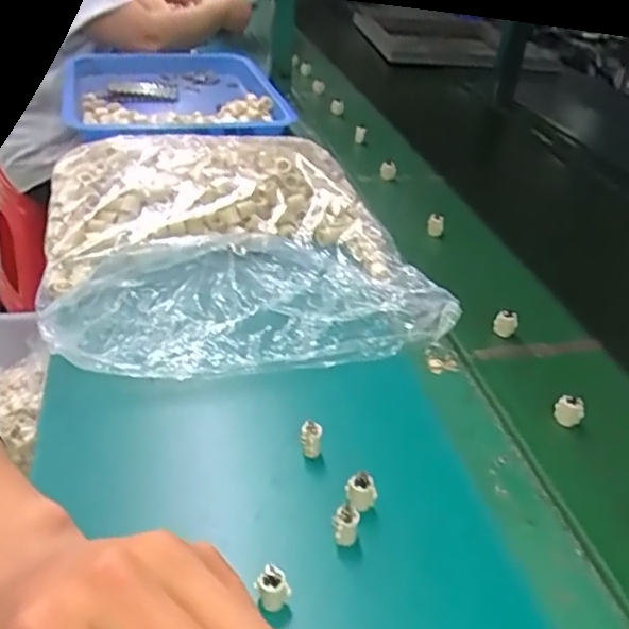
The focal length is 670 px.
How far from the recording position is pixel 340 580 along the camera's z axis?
0.422 m

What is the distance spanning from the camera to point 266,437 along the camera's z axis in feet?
1.711

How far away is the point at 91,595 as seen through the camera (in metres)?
0.183

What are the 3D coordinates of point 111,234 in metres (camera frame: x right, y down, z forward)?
(-0.203, -0.080, 0.673)

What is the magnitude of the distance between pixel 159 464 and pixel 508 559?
0.932 feet

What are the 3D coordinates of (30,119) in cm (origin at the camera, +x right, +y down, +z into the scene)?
(-60.8, -41.7, 144.0)

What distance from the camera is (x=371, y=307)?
62.4 centimetres

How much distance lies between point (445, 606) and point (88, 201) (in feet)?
1.781

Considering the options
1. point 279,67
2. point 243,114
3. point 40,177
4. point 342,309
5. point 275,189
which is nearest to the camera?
point 342,309

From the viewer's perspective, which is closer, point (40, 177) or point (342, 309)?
point (342, 309)

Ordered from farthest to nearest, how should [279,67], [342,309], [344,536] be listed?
[279,67], [342,309], [344,536]

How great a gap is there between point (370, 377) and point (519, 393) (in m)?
0.133

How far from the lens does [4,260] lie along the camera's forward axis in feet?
6.053

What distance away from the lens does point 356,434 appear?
497mm

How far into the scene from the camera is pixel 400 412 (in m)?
0.529

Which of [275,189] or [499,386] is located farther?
[275,189]

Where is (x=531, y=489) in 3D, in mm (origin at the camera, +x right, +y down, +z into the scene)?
(152, 122, 470)

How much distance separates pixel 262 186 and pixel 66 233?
0.224 metres

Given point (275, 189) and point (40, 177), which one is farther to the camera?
point (40, 177)

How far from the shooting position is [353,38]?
2240 millimetres

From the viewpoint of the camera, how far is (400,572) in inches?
16.46

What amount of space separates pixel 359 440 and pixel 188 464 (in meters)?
0.149

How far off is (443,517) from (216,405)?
205mm
